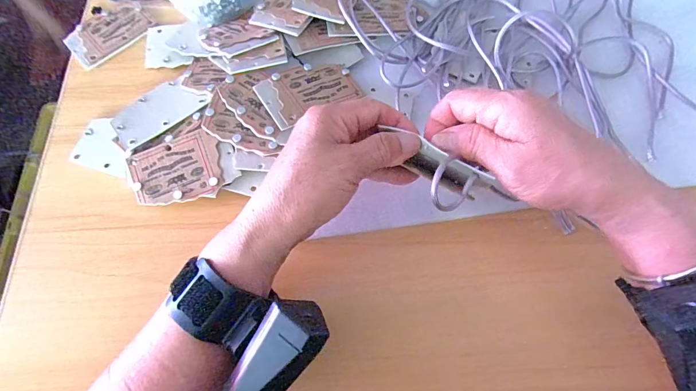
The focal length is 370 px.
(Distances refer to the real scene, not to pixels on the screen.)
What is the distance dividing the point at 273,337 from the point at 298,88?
203mm

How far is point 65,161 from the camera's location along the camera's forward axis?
325 mm

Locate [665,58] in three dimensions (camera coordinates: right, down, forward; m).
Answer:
(0.295, -0.128, 0.341)

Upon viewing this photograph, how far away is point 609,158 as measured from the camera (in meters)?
0.205

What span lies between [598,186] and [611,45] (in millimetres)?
228

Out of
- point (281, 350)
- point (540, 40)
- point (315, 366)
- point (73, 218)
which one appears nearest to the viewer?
point (281, 350)

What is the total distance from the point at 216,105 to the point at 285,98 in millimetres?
59

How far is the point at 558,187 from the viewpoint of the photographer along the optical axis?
0.207 metres

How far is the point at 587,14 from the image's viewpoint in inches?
14.22

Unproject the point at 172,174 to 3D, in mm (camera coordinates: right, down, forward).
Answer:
(-144, -17, 301)

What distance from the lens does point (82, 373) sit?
269 mm

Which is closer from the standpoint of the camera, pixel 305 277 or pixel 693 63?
pixel 305 277

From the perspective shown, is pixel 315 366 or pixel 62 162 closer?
pixel 315 366

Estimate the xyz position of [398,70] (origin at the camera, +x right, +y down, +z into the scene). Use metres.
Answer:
(0.045, -0.111, 0.328)

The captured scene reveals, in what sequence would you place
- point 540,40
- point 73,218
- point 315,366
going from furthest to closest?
1. point 540,40
2. point 73,218
3. point 315,366

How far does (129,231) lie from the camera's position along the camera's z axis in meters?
0.307

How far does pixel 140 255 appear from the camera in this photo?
29.8 cm

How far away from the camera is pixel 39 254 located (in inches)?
11.66

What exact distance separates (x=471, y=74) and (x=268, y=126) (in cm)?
18.7

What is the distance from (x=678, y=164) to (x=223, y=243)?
35.8cm

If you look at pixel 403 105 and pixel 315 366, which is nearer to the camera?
pixel 315 366

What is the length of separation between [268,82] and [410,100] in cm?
12.6

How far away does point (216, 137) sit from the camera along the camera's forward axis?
0.998ft
